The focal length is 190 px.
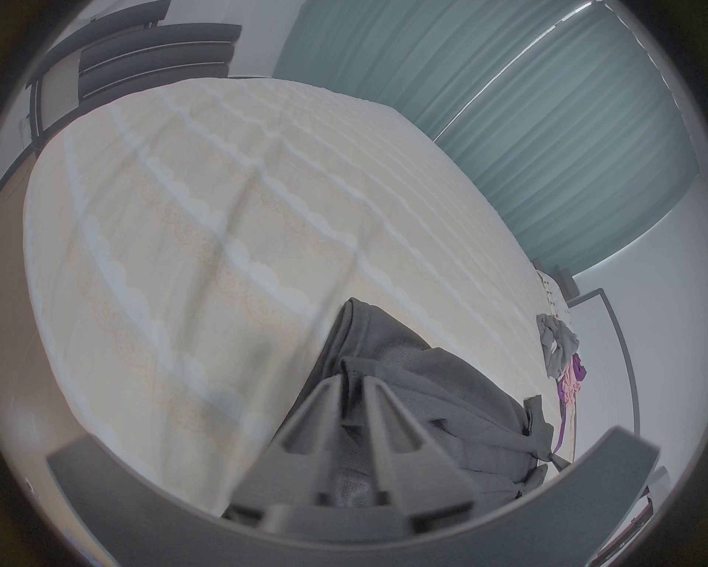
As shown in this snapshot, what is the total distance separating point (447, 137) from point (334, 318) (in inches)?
61.12

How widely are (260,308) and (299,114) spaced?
14.30 inches

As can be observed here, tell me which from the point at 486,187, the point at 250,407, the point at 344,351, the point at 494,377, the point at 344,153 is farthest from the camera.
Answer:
the point at 486,187

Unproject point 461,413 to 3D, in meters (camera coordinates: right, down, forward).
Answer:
(0.115, 0.138, 0.163)

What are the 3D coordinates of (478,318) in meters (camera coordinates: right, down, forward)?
(0.194, 0.054, 0.262)

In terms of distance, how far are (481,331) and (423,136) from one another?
3.438 feet

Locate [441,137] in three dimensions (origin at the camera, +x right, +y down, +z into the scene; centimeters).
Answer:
(62.9, -103.4, 107.3)

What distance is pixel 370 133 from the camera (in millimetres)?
395

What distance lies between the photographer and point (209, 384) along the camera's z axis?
85 mm

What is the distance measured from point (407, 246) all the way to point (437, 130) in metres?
1.416

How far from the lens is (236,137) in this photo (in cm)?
17.3

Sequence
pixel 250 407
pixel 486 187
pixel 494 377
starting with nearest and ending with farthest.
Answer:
1. pixel 250 407
2. pixel 494 377
3. pixel 486 187

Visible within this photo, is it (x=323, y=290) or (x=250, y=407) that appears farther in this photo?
(x=323, y=290)

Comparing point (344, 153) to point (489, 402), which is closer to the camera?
point (489, 402)

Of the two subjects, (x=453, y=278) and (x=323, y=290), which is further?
(x=453, y=278)

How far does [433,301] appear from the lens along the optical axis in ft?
0.719

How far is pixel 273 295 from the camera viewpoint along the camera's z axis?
128mm

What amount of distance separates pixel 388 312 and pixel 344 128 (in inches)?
15.19

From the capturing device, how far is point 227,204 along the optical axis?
133 millimetres

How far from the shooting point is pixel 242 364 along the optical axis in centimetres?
10.0

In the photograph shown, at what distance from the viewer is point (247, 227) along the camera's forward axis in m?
0.137

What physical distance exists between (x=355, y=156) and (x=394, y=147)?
21.6 centimetres

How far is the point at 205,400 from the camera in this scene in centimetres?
8.0
